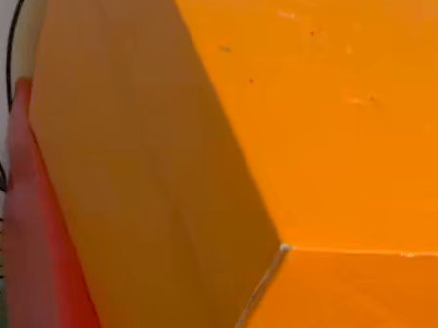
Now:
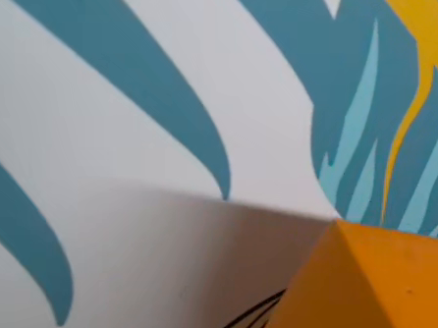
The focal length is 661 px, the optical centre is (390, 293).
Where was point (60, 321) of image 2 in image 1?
out of view
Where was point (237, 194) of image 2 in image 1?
out of view
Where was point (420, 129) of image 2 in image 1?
out of view
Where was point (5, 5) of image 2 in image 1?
out of view
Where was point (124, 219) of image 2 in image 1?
out of view
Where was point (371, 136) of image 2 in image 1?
out of view
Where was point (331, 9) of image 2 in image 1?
out of view
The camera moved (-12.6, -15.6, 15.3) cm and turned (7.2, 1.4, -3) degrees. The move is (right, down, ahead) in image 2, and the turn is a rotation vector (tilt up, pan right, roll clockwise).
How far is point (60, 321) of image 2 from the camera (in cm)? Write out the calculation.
Same point in image 1: out of view, so can't triangulate
Depth by eye ≈ 19.0 cm
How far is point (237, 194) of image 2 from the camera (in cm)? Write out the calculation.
Same point in image 1: out of view, so can't triangulate
Depth by eye ≈ 20.3 cm
